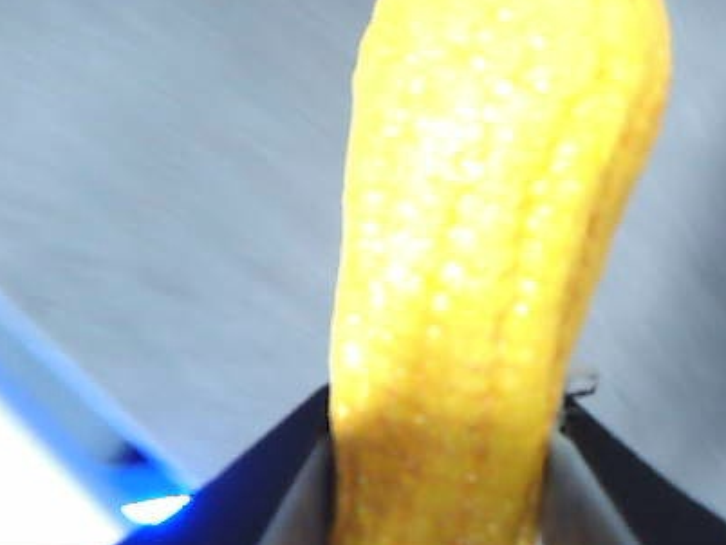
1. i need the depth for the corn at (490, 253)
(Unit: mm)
92
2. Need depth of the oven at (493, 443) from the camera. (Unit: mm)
oven not visible
